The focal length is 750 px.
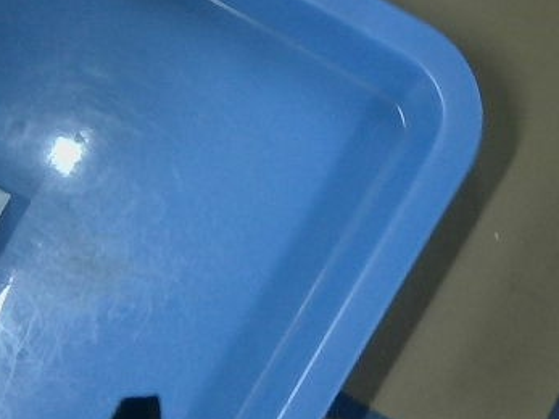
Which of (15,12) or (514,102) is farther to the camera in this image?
(15,12)

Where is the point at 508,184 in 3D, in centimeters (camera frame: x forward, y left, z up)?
(27.3, -8.5, 0.9)

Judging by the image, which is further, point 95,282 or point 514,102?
point 95,282

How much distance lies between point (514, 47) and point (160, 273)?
159mm

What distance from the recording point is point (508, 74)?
0.274m

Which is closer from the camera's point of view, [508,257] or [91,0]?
[508,257]

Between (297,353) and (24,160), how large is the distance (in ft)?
0.427

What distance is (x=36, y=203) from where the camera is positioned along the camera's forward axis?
0.298m

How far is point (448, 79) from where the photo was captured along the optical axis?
0.244 meters

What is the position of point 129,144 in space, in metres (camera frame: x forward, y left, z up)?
(0.293, 0.058, 0.025)

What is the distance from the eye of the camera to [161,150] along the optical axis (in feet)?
0.954

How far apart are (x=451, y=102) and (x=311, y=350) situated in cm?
9.5

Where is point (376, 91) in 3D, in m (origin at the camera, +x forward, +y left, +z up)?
(0.277, -0.036, 0.044)

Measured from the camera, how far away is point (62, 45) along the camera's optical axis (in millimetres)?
297

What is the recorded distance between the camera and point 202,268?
0.944 ft

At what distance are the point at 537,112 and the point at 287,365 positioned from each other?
130 millimetres

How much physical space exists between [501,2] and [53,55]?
0.175 meters

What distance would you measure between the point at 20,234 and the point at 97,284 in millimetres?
36

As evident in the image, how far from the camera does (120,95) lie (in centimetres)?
29.4

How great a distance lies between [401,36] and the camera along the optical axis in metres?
0.247

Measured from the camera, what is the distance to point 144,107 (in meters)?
0.292
